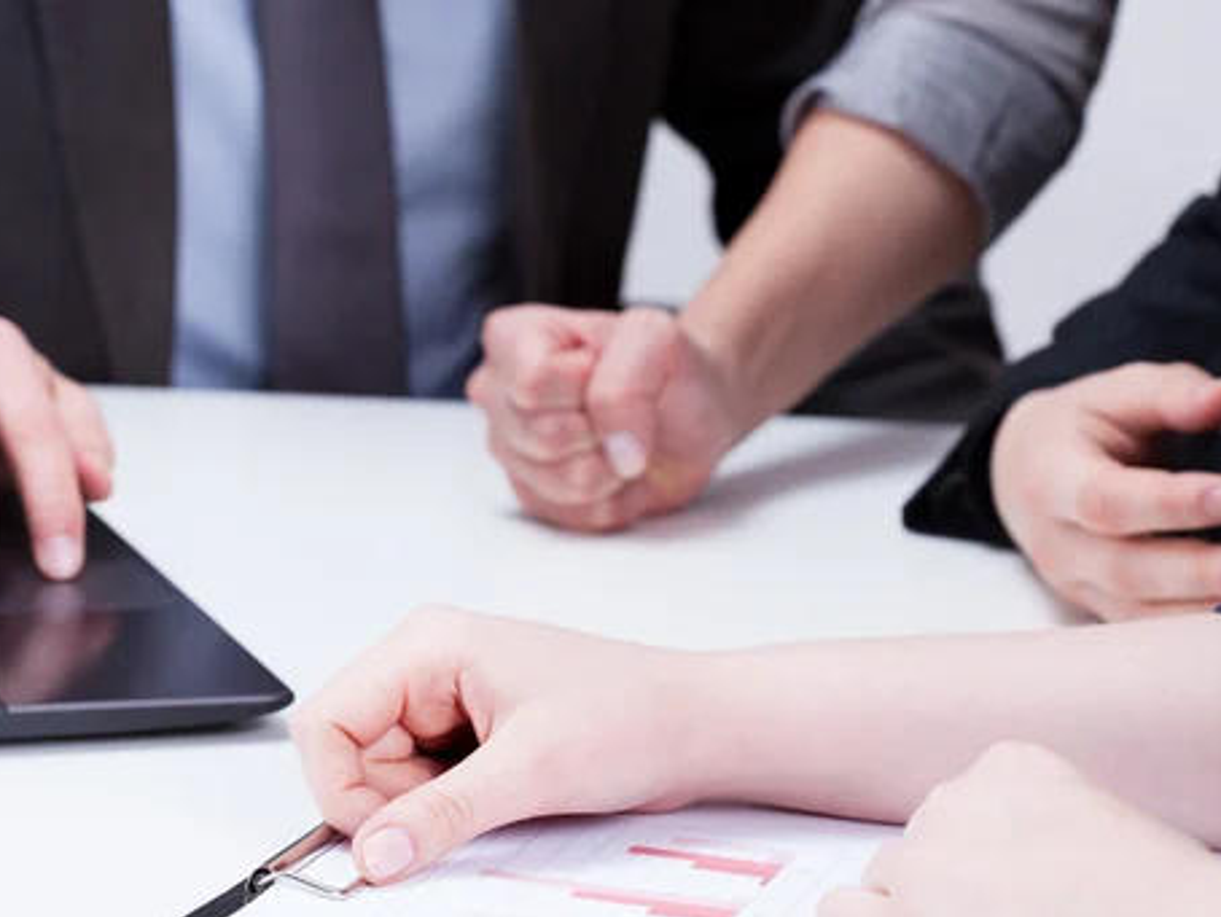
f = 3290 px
Operator: Is point (1128, 673) less than 80 cm from the camera? True or false?
Robot: false
Operator: What's the z-distance of the clipboard clip at (299, 864) from the camera?
Robot: In camera coordinates, the clipboard clip at (299, 864) has a depth of 104.8 cm.
Operator: how far away is point (939, 722) from the camera in this shot
Robot: From the lens, point (939, 722) is about 111.6 cm away.
Operator: Checking: how far is the clipboard clip at (299, 864) from point (181, 700)?
Robot: As the crow flies, the clipboard clip at (299, 864) to point (181, 700) is 15.3 cm.
Operator: How far off is point (181, 700) from whoever took this picture?
Robot: From the lens, point (181, 700) is about 118.5 cm away.
